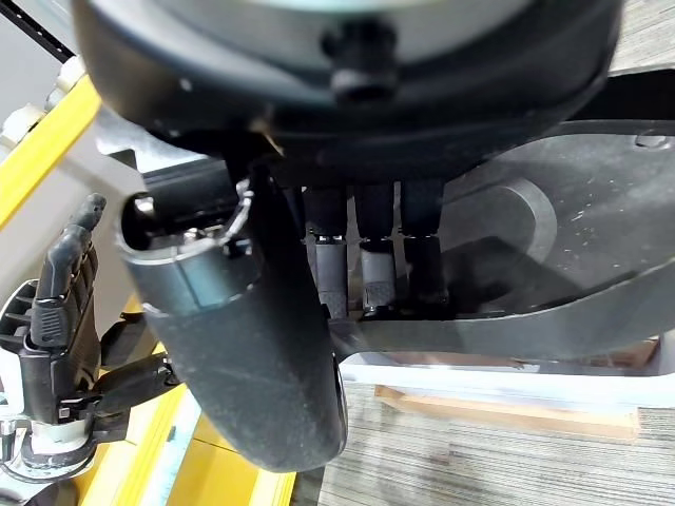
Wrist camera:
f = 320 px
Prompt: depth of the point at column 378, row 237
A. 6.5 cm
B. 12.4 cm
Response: B

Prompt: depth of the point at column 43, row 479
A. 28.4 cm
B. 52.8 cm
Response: A

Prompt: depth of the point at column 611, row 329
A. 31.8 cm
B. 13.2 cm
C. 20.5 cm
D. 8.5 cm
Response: D

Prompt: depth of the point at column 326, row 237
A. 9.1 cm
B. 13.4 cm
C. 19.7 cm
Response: B

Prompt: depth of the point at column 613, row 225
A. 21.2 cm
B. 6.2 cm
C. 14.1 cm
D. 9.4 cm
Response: C

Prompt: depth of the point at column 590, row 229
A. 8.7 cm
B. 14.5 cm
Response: B

